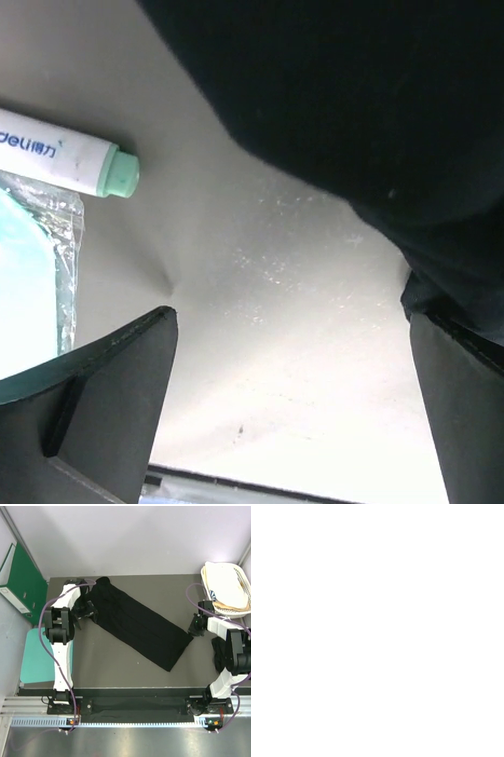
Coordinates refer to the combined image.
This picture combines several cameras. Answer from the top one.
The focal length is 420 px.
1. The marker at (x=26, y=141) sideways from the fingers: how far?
left by 6.0 cm
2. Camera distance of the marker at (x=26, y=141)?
9.3 cm
